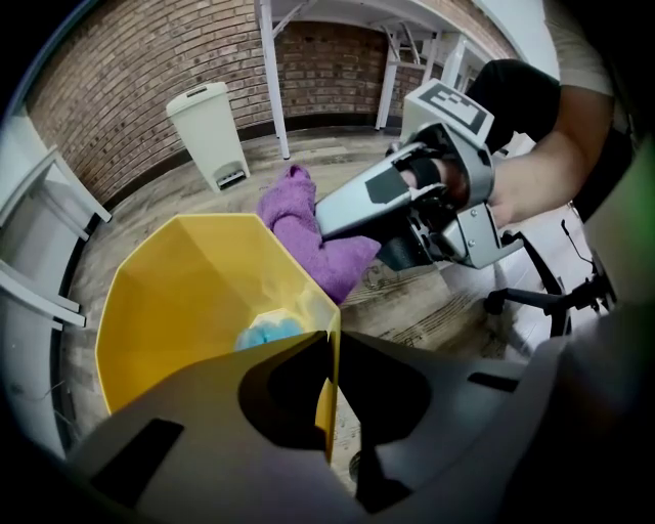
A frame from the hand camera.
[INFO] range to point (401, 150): 3 inches.
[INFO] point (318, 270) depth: 4 inches.
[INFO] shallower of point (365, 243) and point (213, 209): Point (365, 243).
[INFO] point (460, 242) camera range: 4 inches.
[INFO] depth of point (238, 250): 6 inches.
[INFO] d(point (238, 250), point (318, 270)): 4 inches.
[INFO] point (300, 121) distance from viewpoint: 33 inches.
